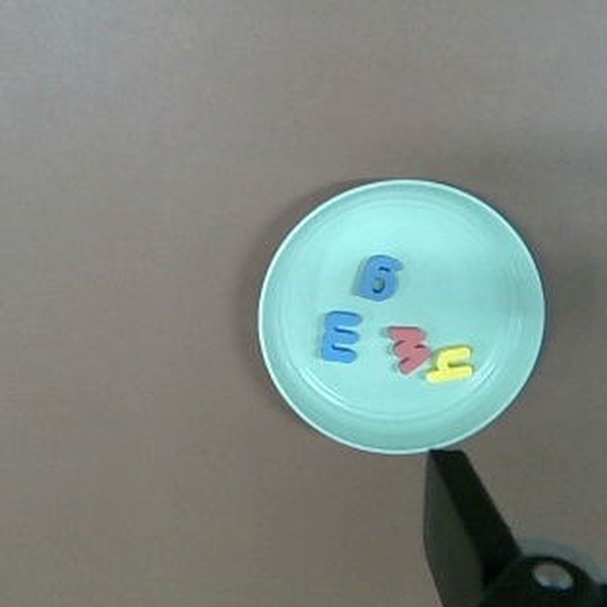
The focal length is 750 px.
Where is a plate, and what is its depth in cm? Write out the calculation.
Position in the image: (404, 292)
Edge pixels: (260, 317), (544, 317)
Size in the image = 544 - 260 = 284 px
Real size ~ 19.9 cm
Depth = focal length * real size / size in the image = 750 * 19.9 / 284 = 52.6 cm
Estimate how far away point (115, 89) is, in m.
0.531
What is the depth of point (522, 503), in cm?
57.2
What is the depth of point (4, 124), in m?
0.537
